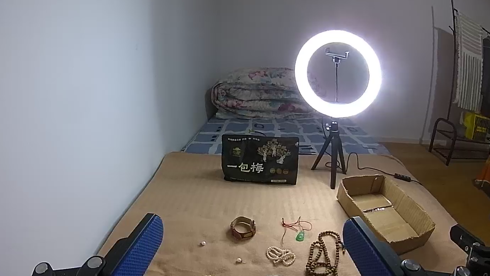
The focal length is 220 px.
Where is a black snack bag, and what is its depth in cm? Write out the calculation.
Location: (254, 159)
Endpoints: (221, 157), (297, 161)
Size in pixels = √((297 − 221)² + (161 − 157)²) = 76 px
True size ≈ 23.2 cm
Depth = focal length × true size ÷ size in pixels = 220 × 23.2 ÷ 76 = 67.2 cm
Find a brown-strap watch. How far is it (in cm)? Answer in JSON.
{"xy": [242, 235], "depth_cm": 45.2}
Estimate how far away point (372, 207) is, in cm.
52.5
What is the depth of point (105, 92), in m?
0.44
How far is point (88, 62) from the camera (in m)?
0.35
